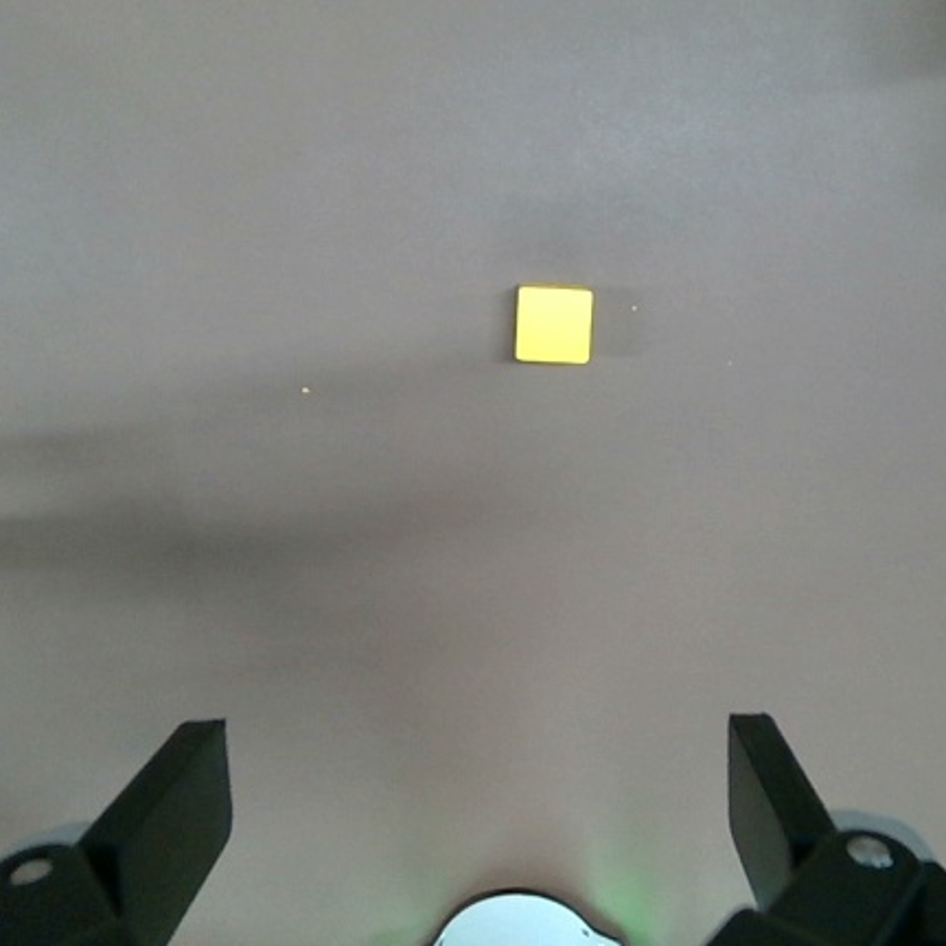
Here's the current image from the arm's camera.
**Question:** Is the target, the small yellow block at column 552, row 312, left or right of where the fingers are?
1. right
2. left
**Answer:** 1

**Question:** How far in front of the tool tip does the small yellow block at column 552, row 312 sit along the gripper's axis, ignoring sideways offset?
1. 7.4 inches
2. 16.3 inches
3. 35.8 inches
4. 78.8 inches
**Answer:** 2

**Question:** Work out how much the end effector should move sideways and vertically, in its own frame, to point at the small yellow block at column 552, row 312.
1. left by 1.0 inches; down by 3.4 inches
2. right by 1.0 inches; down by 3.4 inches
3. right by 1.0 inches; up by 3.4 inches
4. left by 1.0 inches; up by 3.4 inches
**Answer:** 3

